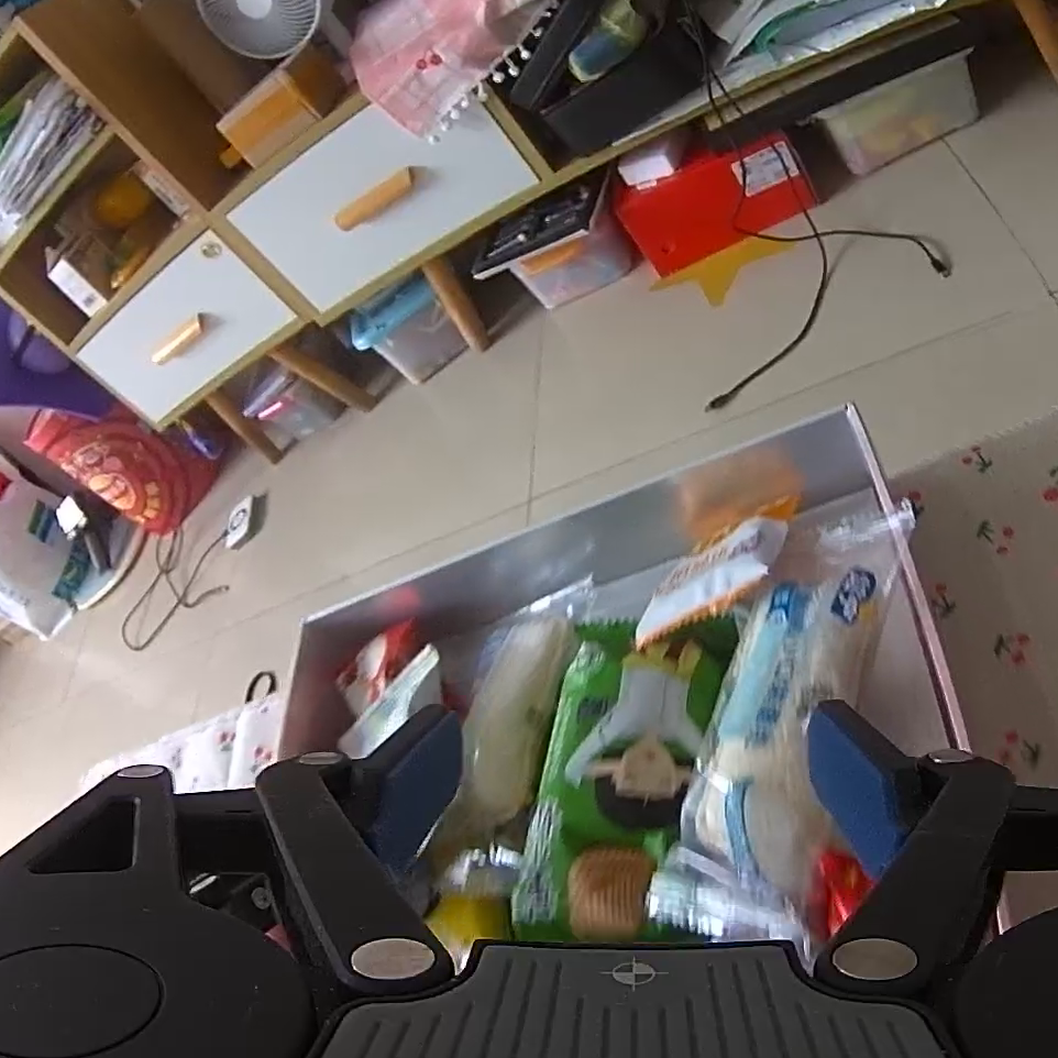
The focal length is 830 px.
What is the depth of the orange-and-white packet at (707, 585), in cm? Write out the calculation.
True span ≈ 5.8 cm
Edge pixels: (635, 637), (787, 529)
Apparent span = √((787 − 635)² + (637 − 529)²) = 186 px
Distance from the camera = focal length × true span / apparent span = 830 × 5.8 / 186 = 25.9 cm
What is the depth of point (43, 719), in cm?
135.9
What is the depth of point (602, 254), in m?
1.007
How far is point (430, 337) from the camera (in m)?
1.114
